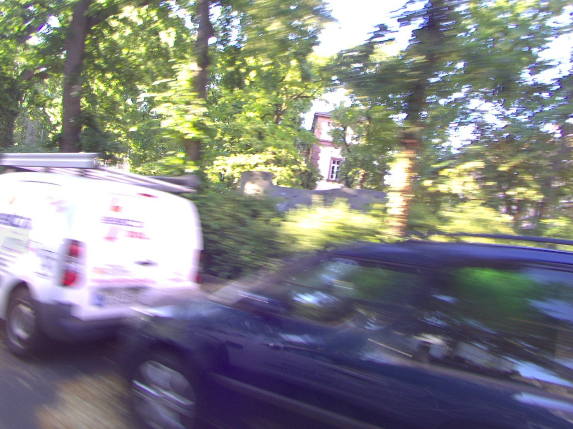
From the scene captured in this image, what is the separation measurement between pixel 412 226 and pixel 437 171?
5999mm

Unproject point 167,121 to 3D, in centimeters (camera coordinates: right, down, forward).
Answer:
(-265, -199, 789)

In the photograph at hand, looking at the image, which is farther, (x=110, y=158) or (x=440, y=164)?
(x=440, y=164)

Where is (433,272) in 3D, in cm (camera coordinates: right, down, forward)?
(76, 29, 182)

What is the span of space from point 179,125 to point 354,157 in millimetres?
15271

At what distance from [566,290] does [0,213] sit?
4983 millimetres

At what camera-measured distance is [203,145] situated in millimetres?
8364

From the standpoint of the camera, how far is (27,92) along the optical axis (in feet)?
40.6

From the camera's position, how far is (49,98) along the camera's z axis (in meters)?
12.6

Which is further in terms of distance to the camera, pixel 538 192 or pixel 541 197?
pixel 541 197

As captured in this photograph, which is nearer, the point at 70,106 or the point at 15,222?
the point at 15,222

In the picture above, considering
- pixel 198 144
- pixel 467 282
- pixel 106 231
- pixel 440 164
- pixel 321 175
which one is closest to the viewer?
pixel 467 282

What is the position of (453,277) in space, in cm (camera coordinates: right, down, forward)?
(83, 30, 175)

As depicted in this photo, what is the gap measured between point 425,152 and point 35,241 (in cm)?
614

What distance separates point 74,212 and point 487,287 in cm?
334

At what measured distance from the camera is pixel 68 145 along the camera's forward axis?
11419mm

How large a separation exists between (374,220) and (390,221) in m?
0.61

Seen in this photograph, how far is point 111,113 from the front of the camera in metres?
14.1

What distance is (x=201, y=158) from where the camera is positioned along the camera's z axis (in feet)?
28.0

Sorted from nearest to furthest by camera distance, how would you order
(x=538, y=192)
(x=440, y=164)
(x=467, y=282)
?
(x=467, y=282)
(x=538, y=192)
(x=440, y=164)

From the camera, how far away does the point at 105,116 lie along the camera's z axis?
1418 cm

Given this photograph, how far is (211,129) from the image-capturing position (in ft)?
27.3

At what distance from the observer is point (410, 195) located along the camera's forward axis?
22.2 feet
